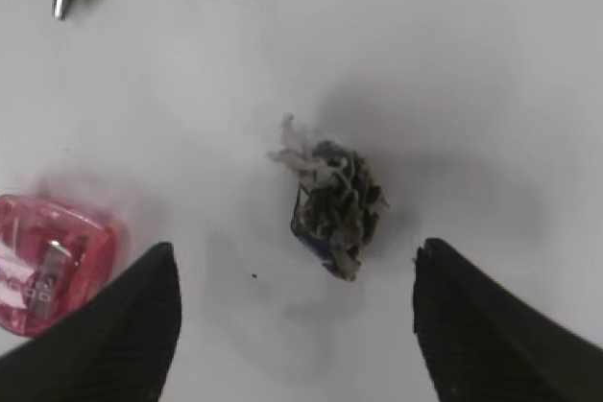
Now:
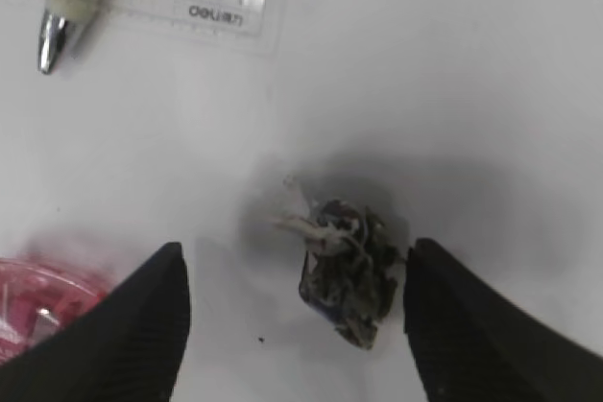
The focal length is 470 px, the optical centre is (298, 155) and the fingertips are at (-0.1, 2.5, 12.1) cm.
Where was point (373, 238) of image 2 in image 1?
[359, 176]
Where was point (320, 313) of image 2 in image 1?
[309, 248]
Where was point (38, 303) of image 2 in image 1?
[49, 235]
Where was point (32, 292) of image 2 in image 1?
[42, 225]
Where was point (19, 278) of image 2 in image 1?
[30, 212]
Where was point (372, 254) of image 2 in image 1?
[357, 189]
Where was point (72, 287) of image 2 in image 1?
[81, 221]
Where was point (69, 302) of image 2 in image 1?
[78, 235]
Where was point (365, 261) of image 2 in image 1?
[351, 195]
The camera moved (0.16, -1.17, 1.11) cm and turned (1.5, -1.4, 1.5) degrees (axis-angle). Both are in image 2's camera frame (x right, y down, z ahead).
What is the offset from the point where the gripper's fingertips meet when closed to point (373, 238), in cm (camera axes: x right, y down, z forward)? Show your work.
Match in image 1: (359, 176)
Lens distortion: small
Without the rotation = (359, 176) rotated by (-1.5, 1.4, -1.5) degrees = (372, 187)
Shift in y = 187 − 238 = -51 px
Pixels from centre = 187 − 155 = 32 px
Depth = (focal length × move down − pixels from centre × move ahead) / shift = (470 × (-1.17) − 32 × 1.11) / (-51) = (-549.9 − 35.52) / (-51) = -585.42 / (-51) = 11.5 cm
Right of the camera = (x − centre x) × depth / focal length = (373 − 298) × 11.5 / 470 = 1.8 cm
Down from the camera = (y − centre y) × depth / focal length = (238 − 155) × 11.5 / 470 = 2.0 cm
Offset = (right, down, depth) − fingertips = (1.8, 2.0, 11.5) − (-0.1, 2.5, 12.1) = (1.9, -0.5, -0.6) cm
Between the fingers? yes
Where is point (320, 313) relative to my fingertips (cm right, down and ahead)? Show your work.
Match in image 1: (309, 248)
Lens distortion: small
Without the rotation = (309, 248) rotated by (-1.5, 1.4, -1.5) degrees = (323, 260)
Shift in y = 260 − 313 = -53 px
Pixels from centre = 260 − 155 = 105 px
Depth = (focal length × move down − pixels from centre × move ahead) / shift = (470 × (-1.17) − 105 × 1.11) / (-53) = (-549.9 − 116.55) / (-53) = -666.45 / (-53) = 12.6 cm
Right of the camera = (x − centre x) × depth / focal length = (320 − 298) × 12.6 / 470 = 0.6 cm
Down from the camera = (y − centre y) × depth / focal length = (313 − 155) × 12.6 / 470 = 4.2 cm
Offset = (right, down, depth) − fingertips = (0.6, 4.2, 12.6) − (-0.1, 2.5, 12.1) = (0.7, 1.7, 0.5) cm
Between the fingers? maybe
